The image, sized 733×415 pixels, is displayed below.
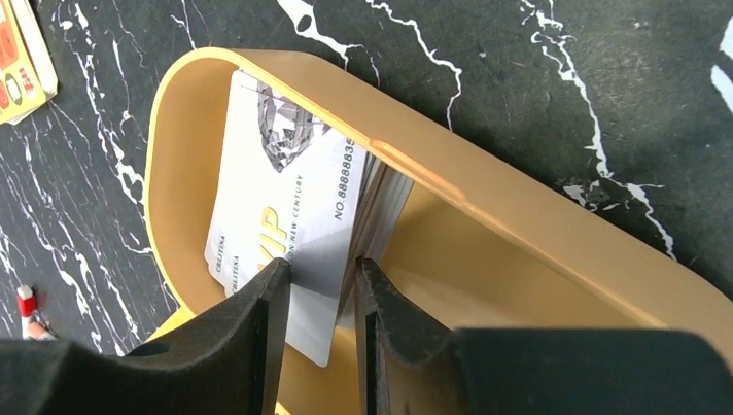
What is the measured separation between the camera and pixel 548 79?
11.8cm

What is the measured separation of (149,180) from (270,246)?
0.170ft

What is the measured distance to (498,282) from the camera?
0.444 ft

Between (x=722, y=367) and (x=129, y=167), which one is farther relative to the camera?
(x=129, y=167)

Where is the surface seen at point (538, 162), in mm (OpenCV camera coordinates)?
(47, -12, 124)

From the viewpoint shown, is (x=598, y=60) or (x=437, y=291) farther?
(x=437, y=291)

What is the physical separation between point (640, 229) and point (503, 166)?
0.037 m

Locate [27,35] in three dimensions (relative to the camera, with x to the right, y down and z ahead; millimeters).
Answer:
(-213, -108, 268)

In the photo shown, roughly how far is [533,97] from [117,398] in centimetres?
11.5

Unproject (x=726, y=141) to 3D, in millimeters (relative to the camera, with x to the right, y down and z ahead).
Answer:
(79, -14, 101)

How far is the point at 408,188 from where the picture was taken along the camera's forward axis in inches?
5.47

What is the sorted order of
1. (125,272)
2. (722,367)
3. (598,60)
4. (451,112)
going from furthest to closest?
1. (125,272)
2. (451,112)
3. (598,60)
4. (722,367)

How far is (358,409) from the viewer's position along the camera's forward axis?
0.504 ft

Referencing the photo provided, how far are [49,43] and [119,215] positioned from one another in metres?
0.116

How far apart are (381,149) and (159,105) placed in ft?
0.278

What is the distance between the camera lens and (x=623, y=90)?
0.358 ft

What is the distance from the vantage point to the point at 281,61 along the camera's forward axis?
0.124m

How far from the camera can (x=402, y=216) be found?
0.484 ft

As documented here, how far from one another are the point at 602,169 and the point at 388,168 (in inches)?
2.20

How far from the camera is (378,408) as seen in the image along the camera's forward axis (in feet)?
0.280

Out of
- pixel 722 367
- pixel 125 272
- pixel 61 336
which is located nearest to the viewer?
pixel 722 367

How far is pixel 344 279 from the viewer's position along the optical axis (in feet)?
0.462

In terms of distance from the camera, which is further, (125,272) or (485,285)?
(125,272)
